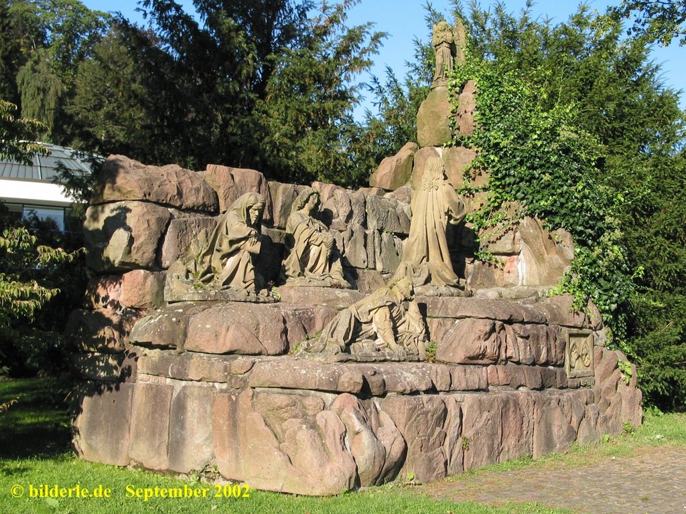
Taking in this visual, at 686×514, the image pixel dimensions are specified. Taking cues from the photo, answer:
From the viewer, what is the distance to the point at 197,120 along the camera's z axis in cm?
1591

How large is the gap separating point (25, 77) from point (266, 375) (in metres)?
20.0

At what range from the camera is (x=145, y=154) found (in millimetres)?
15406

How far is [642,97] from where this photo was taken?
14297 millimetres

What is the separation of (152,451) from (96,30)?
26250 millimetres

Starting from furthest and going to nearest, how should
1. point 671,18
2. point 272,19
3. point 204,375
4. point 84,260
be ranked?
point 272,19, point 671,18, point 84,260, point 204,375

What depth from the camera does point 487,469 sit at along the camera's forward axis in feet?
27.3

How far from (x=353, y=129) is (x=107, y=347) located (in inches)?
382

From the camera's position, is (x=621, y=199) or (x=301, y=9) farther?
(x=301, y=9)

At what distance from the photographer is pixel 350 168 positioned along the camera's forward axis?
17.6 m

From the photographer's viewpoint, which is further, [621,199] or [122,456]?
[621,199]

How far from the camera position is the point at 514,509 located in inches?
263

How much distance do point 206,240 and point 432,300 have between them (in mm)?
2859

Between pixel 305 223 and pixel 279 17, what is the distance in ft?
29.9

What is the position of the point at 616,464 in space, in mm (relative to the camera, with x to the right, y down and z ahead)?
(3069, 2332, 8867)

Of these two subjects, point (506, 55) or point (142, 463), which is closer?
point (142, 463)

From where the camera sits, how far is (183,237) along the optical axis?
9.57m

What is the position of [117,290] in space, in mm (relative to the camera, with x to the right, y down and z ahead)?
(-2630, 395, 9227)

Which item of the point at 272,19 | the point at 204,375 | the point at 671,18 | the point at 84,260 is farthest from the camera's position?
the point at 272,19

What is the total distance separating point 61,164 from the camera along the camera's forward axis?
39.9ft

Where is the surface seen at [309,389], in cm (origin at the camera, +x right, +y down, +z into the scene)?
(-31, 122, 732)

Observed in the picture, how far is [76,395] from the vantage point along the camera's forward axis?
9117mm

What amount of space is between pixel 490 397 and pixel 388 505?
2.51m
